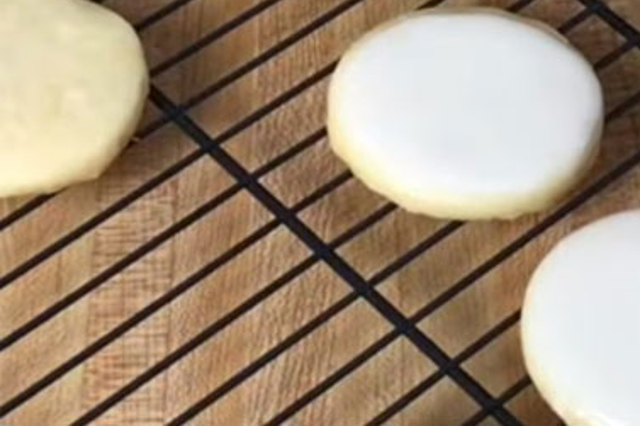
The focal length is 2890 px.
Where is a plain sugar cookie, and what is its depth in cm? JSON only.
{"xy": [467, 114], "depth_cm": 72.1}
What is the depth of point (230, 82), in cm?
73.8
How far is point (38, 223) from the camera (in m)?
0.721
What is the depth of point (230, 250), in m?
0.706
